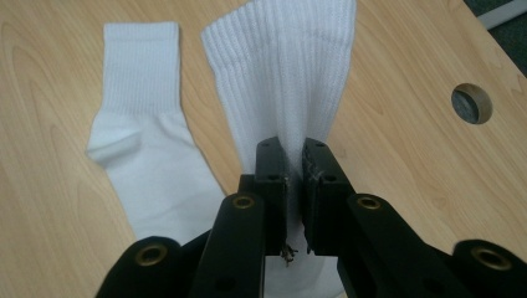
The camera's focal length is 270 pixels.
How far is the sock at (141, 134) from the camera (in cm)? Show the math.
Real size ≈ 8.7 cm
Opposite edges: (87, 149), (186, 123)
Size in the image = √((186 − 87)² + (149 − 123)²) = 102 px
Distance = focal length × real size ÷ size in the image = 270 × 8.7 ÷ 102 = 23.0 cm
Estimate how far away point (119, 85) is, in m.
0.255
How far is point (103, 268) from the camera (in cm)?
22.1
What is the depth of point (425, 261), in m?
0.052
